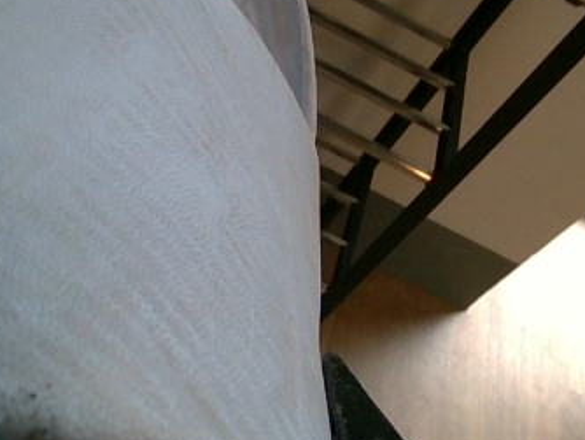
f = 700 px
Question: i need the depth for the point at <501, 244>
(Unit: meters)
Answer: 0.664

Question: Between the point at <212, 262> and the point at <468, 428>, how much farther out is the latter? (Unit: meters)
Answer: 0.690

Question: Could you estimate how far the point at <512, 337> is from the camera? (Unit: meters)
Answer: 0.867

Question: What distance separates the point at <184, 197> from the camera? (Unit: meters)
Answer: 0.068

